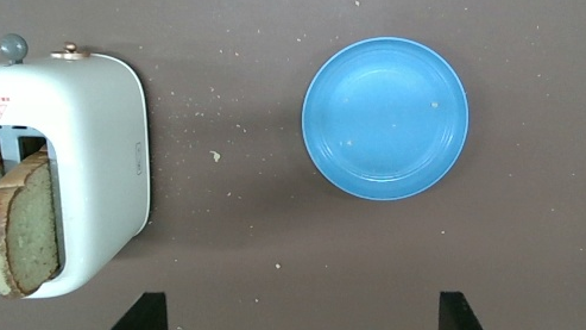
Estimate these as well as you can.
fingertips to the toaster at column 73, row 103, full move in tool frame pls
Left by 8.8 inches; up by 2.4 inches; forward by 9.9 inches
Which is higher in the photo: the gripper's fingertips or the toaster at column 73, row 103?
The toaster at column 73, row 103
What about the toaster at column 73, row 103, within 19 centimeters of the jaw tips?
No
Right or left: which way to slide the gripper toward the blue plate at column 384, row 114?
Right
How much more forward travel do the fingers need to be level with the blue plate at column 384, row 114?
About 16.0 inches
